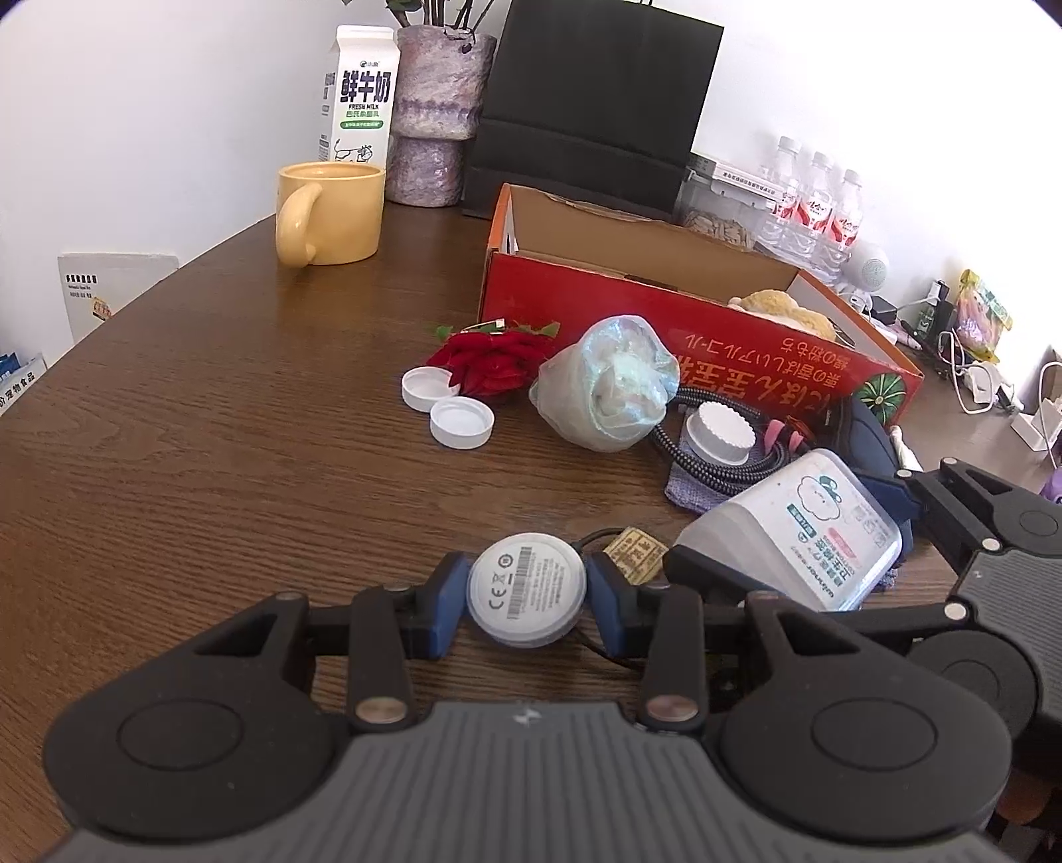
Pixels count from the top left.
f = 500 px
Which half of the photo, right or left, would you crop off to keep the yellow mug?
right
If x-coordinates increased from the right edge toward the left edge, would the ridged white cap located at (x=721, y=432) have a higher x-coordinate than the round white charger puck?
no
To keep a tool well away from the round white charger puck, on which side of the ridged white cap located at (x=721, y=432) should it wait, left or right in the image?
right
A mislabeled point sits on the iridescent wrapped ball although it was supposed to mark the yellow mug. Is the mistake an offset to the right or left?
right
